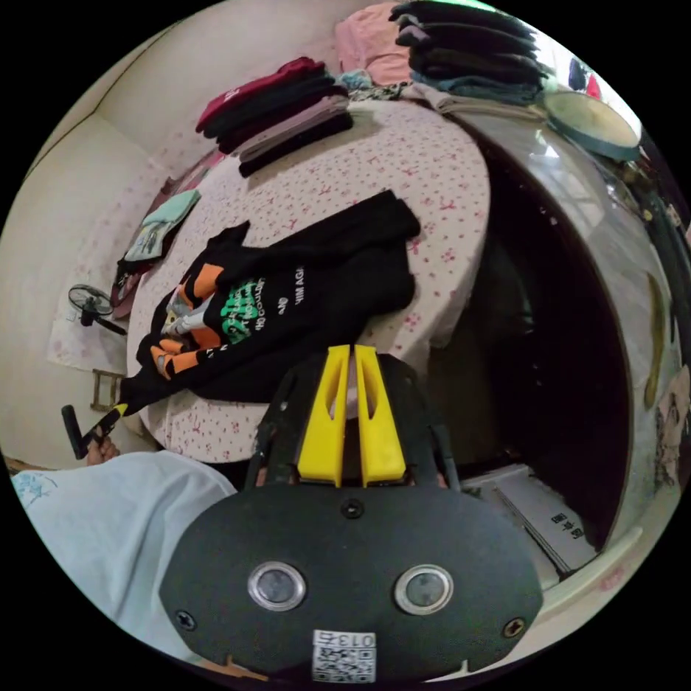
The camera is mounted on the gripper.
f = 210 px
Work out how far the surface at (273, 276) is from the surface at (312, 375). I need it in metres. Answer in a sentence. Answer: They're about 0.208 m apart.
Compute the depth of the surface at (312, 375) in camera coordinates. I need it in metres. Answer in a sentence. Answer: Its depth is about 0.096 m.
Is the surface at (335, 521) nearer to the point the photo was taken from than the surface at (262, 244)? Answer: yep
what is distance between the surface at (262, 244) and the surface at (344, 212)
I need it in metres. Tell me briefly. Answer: Estimated: 0.150 m.
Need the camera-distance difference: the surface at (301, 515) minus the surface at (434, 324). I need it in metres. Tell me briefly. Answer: About -0.154 m.
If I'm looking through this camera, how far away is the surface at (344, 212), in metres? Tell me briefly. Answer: Roughly 0.262 m from the viewpoint.
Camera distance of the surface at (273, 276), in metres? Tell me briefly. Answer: Looks like 0.257 m.
